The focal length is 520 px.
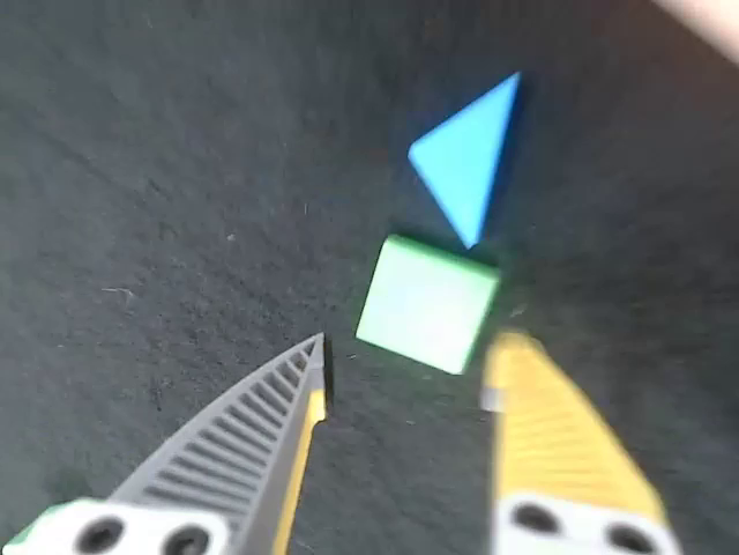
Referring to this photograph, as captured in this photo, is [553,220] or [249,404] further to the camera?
[553,220]

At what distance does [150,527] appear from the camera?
7.2 cm

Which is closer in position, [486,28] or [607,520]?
[607,520]

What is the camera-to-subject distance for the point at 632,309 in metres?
0.157

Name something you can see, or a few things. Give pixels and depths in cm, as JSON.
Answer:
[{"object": "black tabletop", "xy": [173, 174], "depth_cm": 20.2}, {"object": "light blue triangle", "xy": [472, 157], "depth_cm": 14.7}]

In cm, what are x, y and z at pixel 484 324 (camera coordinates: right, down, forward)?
(3.9, 1.6, 17.5)

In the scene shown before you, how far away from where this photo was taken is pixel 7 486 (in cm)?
32.5

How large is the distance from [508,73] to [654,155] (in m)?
0.046

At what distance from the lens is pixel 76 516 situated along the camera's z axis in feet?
0.239

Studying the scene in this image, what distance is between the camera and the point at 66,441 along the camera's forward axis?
283 mm

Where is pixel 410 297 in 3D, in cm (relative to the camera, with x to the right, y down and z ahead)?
(1.4, 0.7, 17.1)

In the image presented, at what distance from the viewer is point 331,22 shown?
0.163m

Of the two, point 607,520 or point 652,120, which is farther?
point 652,120

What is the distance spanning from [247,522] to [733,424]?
0.498ft

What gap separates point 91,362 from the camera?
254mm

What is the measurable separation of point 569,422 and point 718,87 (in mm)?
99

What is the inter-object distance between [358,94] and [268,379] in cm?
9.9

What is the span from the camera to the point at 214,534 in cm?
7.2
